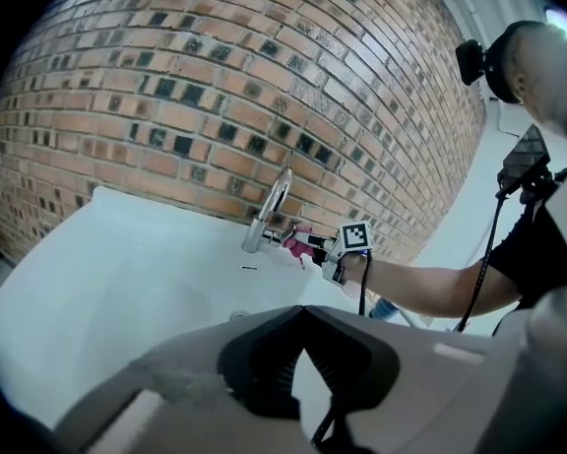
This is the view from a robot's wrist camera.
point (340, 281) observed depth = 0.33 m
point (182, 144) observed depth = 0.31 m
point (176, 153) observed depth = 0.32 m
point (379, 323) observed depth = 0.06 m
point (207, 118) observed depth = 0.30 m
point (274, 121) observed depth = 0.34 m
